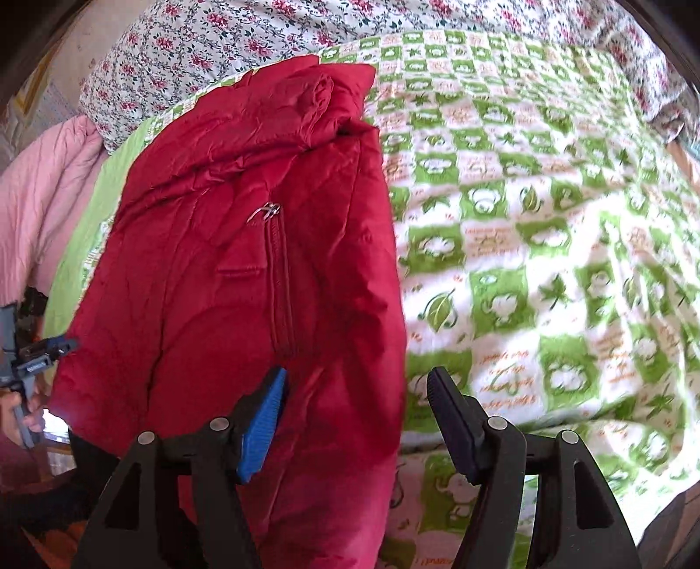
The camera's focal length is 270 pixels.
Along the camera's viewing axis, point (529,358) is 4.3 inches out.
Taking depth into account, point (522,420) and point (529,358) are 1.2 inches apart.
A straight line from point (154,409) to point (519,309) would be 10.6 inches long.
Comparing point (258,103) and point (491,154), the smaller distance from the camera belongs to point (491,154).
